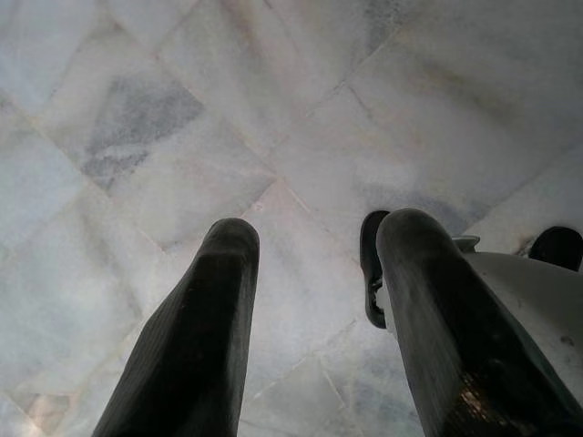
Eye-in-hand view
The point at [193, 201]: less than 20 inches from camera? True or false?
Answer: False.
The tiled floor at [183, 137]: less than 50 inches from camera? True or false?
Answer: True.
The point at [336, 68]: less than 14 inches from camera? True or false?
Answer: False.
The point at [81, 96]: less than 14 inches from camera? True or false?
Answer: False.
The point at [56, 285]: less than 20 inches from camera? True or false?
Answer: False.
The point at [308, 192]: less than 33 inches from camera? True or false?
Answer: True.
